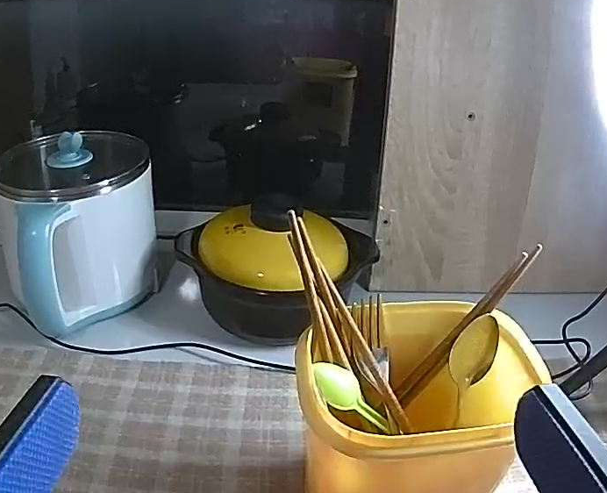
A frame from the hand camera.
Please tell me the depth of pixel <137, 217> as seen from the camera.
(1) 1.705 metres
(2) 0.932 metres
(3) 0.510 metres
(4) 0.279 metres
3
Is pixel <360, 446> nearer the camera than pixel <506, 53> is?
(1) Yes
(2) No
1
Which lies at a shorter distance from the camera: pixel <495, 166> or pixel <369, 482>?
(1) pixel <369, 482>
(2) pixel <495, 166>
1
Estimate how far from the lens pixel <87, 247> is.
(1) 0.215 metres
(2) 0.470 metres
2
Depth estimate for pixel <28, 384>, please.
(1) 0.431 metres
(2) 0.253 metres
1
